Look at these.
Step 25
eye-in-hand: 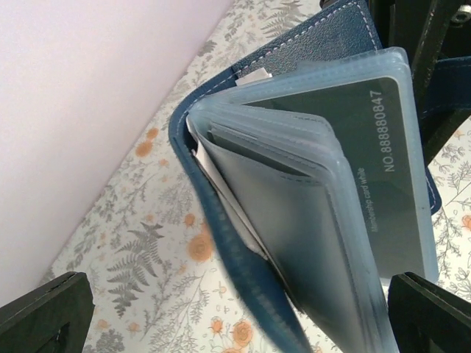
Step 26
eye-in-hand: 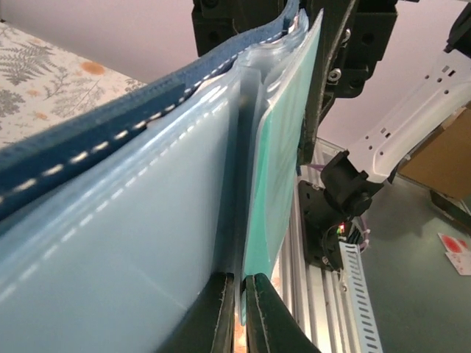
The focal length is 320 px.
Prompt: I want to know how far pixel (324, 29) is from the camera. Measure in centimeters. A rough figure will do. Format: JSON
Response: {"estimate_cm": 12}

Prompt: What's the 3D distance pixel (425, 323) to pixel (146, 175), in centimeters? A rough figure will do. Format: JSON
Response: {"estimate_cm": 63}

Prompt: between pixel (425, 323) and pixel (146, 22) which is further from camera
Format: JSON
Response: {"estimate": "pixel (146, 22)"}

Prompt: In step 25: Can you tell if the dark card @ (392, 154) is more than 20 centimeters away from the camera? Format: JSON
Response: {"estimate": false}

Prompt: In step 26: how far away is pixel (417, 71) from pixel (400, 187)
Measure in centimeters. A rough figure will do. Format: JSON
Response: {"estimate_cm": 29}

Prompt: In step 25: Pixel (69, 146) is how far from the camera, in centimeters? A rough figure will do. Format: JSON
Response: {"estimate_cm": 56}

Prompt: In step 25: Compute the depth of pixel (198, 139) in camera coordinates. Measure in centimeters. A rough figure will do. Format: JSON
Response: {"estimate_cm": 10}

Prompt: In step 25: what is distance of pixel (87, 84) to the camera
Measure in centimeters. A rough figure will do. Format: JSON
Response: {"estimate_cm": 56}

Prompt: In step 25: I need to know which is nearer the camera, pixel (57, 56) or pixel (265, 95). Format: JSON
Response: {"estimate": "pixel (265, 95)"}

